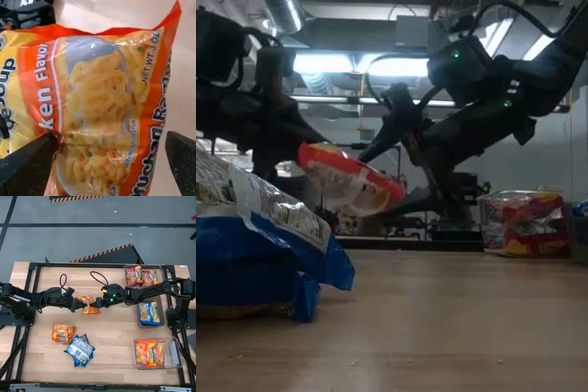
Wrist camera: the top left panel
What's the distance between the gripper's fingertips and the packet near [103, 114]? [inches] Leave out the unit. 0.8
